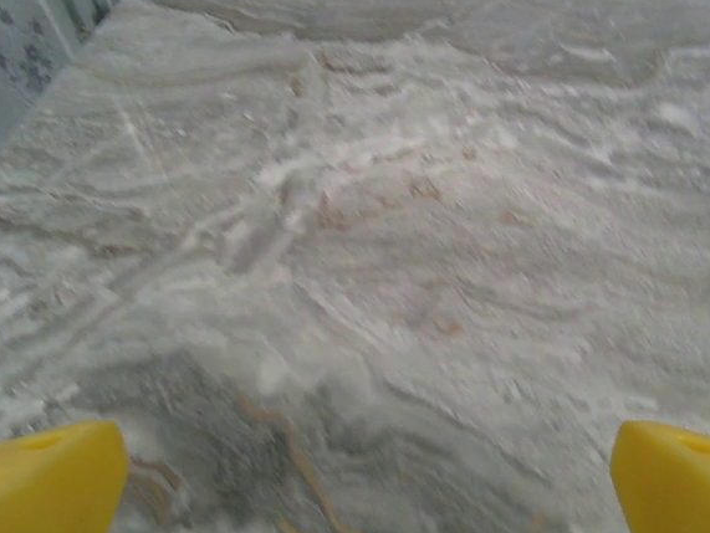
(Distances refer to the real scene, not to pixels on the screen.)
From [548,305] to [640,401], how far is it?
0.043 metres

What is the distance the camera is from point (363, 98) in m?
0.270

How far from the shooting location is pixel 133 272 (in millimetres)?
200

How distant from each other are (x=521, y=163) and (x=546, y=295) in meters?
0.075

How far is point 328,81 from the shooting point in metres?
0.283

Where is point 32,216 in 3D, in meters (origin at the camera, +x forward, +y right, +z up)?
(0.224, -0.150, 0.023)

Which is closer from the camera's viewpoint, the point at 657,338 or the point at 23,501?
the point at 23,501

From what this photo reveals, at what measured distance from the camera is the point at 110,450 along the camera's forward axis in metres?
0.090

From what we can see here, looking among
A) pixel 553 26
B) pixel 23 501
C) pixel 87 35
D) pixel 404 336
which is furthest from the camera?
pixel 87 35

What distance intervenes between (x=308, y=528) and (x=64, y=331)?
11.8 cm

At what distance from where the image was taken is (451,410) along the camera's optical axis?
15.7 centimetres

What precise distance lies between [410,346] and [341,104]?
15.3 centimetres

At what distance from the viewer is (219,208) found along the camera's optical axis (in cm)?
22.1

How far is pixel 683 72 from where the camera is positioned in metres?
0.269

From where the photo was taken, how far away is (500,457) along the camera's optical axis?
0.483 feet

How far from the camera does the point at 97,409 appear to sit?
0.533 ft

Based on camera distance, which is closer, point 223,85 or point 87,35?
point 223,85

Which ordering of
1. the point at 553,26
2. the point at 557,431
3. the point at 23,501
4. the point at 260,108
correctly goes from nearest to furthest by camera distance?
the point at 23,501 < the point at 557,431 < the point at 260,108 < the point at 553,26

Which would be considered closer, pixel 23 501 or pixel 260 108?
pixel 23 501

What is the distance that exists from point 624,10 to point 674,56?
0.201 feet

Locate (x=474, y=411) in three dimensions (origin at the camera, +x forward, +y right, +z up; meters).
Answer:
(0.157, 0.038, -0.047)

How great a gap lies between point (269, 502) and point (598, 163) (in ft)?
0.657

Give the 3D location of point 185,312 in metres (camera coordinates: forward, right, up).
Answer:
(0.186, -0.065, -0.018)
